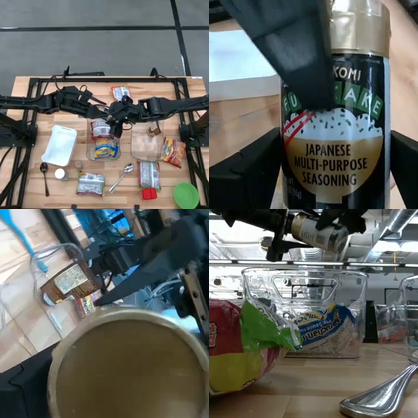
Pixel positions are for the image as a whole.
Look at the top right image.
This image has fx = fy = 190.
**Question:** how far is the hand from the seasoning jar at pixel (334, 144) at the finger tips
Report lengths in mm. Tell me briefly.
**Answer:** The distance separating the seasoning jar at pixel (334, 144) from the fingertips is 33 millimetres.

